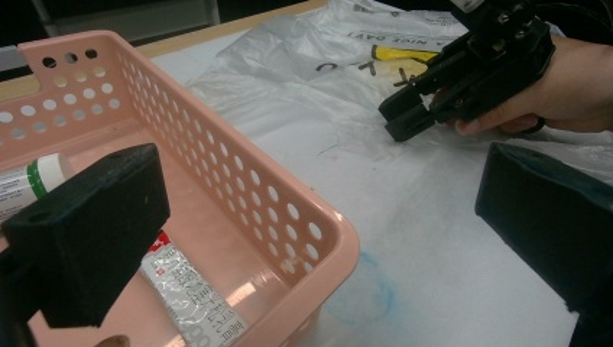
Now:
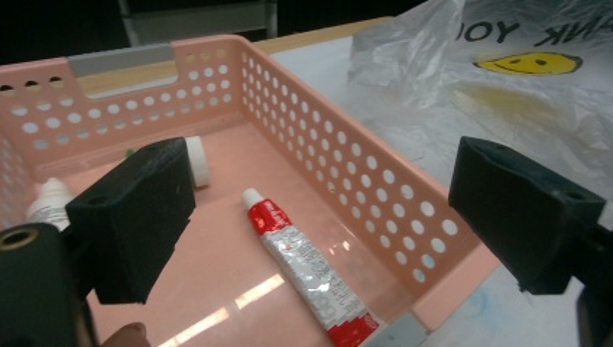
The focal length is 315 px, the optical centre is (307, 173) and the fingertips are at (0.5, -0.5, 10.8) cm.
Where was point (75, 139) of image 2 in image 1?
out of view
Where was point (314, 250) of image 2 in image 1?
[191, 271]
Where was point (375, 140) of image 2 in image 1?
[235, 138]
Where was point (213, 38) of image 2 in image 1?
[75, 36]
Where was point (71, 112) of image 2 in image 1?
out of view
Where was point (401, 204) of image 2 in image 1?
[272, 208]
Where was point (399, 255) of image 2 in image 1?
[287, 263]
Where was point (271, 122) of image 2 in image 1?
[159, 126]
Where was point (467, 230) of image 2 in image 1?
[329, 233]
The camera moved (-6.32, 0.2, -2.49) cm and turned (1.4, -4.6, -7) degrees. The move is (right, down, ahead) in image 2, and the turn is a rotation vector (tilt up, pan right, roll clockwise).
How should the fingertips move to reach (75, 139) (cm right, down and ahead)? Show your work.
In image 1: out of view, so can't triangulate
Depth ≈ 27.0 cm
Right of the camera = (x - centre x) * depth / focal length = (75 - 307) * 27.0 / 315 = -19.9 cm
Down from the camera = (y - centre y) * depth / focal length = (139 - 173) * 27.0 / 315 = -2.9 cm
From the fingertips = (right, down, depth) - fingertips = (-19.9, -2.9, 27.0) - (0.5, -0.5, 10.8) = (-20.4, -2.4, 16.2) cm
Between the fingers? no
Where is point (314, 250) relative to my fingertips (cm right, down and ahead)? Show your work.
In image 1: (191, 271)
Lens distortion: small
Without the rotation = (191, 271) rotated by (-1.4, 4.6, 7) degrees = (207, 264)
Shift in x = 207 - 314 = -107 px
Pixels from centre = 207 - 307 = -100 px
Depth = (focal length * move right - pixels from centre * move ahead) / shift = (315 * (-6.32) - (-100) * (-2.49)) / (-107) = (-1990.8 - 249) / (-107) = -2239.8 / (-107) = 20.9 cm
Right of the camera = (x - centre x) * depth / focal length = (314 - 307) * 20.9 / 315 = 0.5 cm
Down from the camera = (y - centre y) * depth / focal length = (250 - 173) * 20.9 / 315 = 5.1 cm
From the fingertips = (right, down, depth) - fingertips = (0.5, 5.1, 20.9) - (0.5, -0.5, 10.8) = (0.0, 5.6, 10.1) cm
Between the fingers? no
